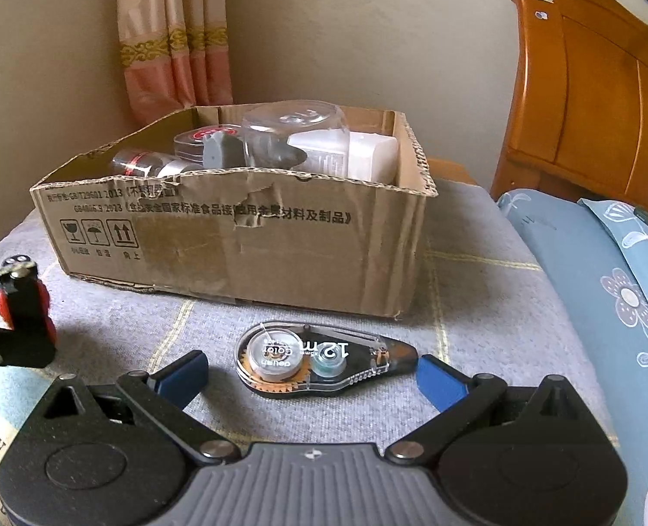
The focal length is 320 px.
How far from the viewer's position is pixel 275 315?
0.573 ft

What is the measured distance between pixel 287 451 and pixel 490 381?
0.064 metres

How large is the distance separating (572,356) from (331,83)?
853 millimetres

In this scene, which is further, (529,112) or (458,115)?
(458,115)

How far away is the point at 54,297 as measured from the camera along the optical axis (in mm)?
172

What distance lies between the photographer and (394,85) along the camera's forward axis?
75.8 centimetres

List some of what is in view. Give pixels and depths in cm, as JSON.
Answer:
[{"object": "correction tape", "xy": [320, 360], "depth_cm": 14.1}]

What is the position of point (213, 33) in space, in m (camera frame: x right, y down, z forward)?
(-0.244, -0.531, 0.568)

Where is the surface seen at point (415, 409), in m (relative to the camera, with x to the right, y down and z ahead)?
(0.043, 0.067, 0.133)

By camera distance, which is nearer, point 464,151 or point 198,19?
point 198,19

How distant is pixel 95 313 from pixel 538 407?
0.739ft

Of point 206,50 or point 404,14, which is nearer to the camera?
point 206,50

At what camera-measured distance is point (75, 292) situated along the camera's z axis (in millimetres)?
179

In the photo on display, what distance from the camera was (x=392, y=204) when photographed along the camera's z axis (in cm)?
12.9

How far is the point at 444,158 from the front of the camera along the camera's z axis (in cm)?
84.4

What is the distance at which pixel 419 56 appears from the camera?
0.693 metres

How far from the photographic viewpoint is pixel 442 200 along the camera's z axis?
0.310 meters

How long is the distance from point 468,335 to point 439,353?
25 millimetres
